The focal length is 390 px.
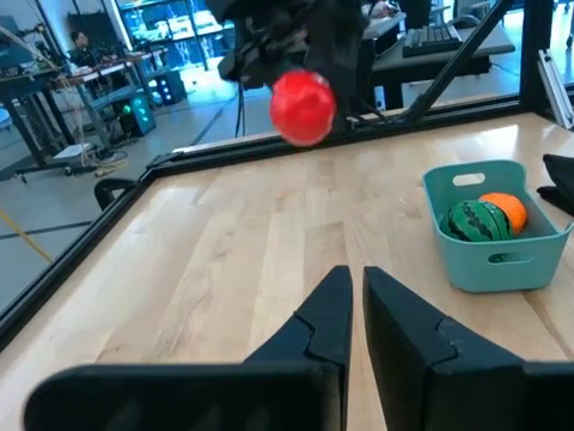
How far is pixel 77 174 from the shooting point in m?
4.026

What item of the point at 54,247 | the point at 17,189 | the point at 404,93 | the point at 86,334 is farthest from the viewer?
the point at 17,189

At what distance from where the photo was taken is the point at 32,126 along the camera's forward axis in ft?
13.028

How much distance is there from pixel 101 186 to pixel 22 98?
394.6 cm

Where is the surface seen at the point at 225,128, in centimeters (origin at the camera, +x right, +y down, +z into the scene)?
(-57.6, -82.9, 378.8)

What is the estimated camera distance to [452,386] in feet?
0.161

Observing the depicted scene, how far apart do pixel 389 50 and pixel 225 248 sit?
87.7cm

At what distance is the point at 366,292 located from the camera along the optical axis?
93 millimetres

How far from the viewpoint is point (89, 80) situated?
154.23 inches

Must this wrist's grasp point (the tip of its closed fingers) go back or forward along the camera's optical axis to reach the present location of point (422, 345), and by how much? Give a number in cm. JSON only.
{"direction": "back", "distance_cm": 4.6}

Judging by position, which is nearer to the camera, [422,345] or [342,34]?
[422,345]

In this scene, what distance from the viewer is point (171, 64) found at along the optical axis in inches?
186.94

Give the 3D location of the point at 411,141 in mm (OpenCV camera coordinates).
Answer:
(216, -127, 651)

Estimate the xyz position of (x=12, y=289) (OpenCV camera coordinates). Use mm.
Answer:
(-1525, 412, 2296)

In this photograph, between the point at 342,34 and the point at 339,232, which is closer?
the point at 342,34

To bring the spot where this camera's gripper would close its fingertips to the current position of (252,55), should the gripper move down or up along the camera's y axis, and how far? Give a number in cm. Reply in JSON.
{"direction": "up", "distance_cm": 16.2}

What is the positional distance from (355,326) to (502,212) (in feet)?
0.521

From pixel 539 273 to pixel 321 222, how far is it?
0.255 meters

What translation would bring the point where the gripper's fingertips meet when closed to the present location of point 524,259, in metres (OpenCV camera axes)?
(0.166, 0.014, 0.178)

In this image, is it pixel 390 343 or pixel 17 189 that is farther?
pixel 17 189

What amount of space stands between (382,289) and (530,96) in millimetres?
730

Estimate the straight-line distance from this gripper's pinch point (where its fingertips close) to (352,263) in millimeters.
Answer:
292

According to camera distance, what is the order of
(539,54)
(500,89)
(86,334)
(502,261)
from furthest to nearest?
(500,89) → (539,54) → (86,334) → (502,261)

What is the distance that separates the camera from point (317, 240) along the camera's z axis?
451 mm

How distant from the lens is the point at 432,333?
6.6 cm

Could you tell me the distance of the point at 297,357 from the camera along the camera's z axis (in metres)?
0.060

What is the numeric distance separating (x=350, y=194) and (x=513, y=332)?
29.9cm
